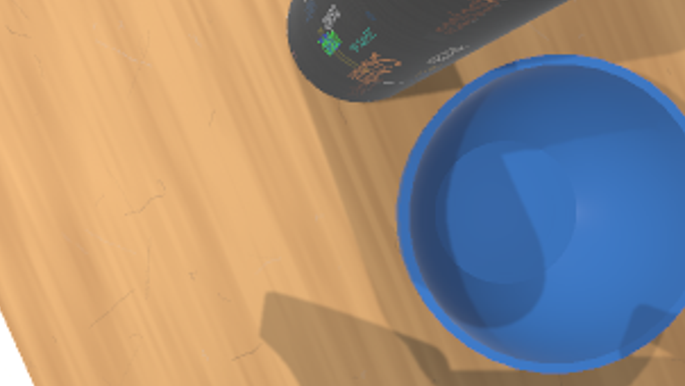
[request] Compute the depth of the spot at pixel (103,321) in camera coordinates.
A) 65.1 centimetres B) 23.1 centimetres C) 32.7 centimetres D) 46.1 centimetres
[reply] B
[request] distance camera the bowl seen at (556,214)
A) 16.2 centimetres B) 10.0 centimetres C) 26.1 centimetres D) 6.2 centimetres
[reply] C
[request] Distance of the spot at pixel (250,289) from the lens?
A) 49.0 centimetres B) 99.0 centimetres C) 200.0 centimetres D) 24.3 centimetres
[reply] D
